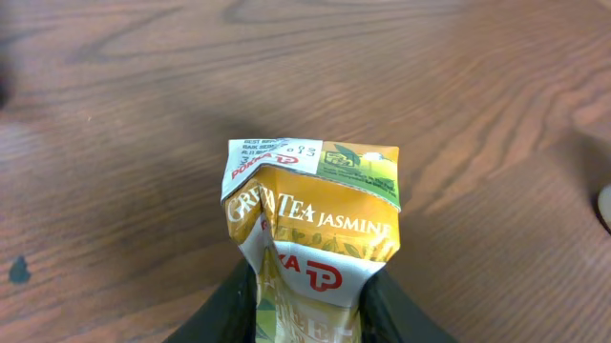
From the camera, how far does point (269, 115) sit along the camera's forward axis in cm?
26.5

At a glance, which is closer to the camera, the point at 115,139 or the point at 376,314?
the point at 376,314

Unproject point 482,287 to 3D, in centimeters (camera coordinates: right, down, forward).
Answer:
(12.9, 8.5, 22.1)

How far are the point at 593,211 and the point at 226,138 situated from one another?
1.072 ft

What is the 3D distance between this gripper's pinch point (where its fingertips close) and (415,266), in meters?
0.15

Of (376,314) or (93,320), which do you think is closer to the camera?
(376,314)

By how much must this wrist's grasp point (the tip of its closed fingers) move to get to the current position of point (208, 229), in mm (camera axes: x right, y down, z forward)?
(-63, 5, 114)

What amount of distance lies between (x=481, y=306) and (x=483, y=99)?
0.21 m

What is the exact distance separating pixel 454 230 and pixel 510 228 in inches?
2.01

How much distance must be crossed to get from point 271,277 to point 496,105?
1.106 ft

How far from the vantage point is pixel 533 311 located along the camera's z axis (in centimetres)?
21.9

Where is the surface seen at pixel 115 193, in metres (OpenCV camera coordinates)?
(-0.128, 0.016, 0.210)

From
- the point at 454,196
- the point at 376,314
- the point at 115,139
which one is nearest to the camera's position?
the point at 376,314

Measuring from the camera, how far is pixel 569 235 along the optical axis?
10.08 inches

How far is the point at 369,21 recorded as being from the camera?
0.36 m

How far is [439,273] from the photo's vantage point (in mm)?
221

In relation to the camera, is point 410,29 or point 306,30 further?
point 410,29

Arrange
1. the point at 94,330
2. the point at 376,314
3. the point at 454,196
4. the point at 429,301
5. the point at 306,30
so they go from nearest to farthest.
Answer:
the point at 376,314, the point at 94,330, the point at 429,301, the point at 454,196, the point at 306,30

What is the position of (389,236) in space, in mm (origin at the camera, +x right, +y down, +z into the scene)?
(20, 15, 71)

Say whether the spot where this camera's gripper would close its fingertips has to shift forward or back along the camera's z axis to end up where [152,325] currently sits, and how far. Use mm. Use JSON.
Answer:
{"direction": "forward", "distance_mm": 81}

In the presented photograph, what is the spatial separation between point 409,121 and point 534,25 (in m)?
0.30

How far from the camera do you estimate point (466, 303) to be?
0.21 m

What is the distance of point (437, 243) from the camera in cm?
23.2

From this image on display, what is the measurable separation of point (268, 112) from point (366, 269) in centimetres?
21.3

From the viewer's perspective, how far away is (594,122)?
1.103ft

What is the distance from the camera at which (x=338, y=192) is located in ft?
0.24

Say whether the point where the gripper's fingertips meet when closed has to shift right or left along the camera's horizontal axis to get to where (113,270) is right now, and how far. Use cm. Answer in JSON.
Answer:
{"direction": "left", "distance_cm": 11.5}
